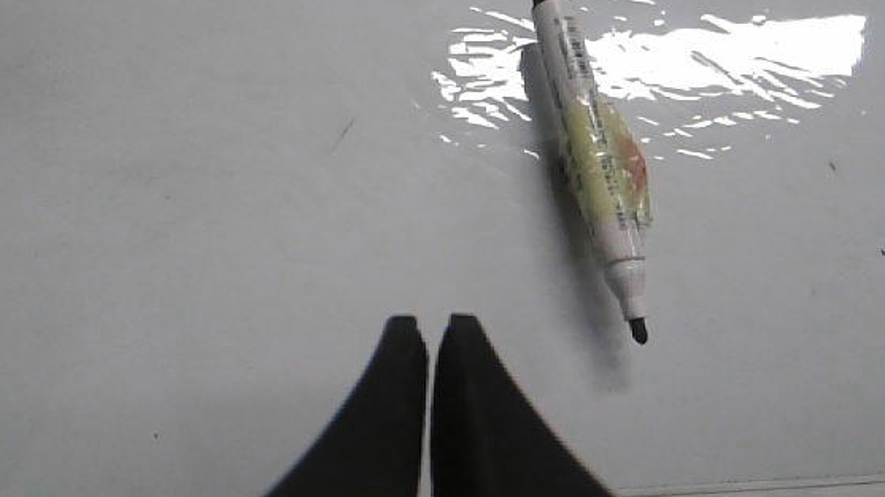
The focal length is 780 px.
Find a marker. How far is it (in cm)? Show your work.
Location: (606, 165)
Edge pixels: (566, 176), (635, 149)
Span in the image = sqrt((635 - 566)^2 + (176 - 149)^2) = 74 px
Physical span: about 2.6 cm
Distance from the camera = focal length * physical span / span in the image = 780 * 2.6 / 74 = 27.4 cm
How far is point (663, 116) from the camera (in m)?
0.30
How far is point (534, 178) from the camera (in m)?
0.28
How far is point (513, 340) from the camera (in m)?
0.26
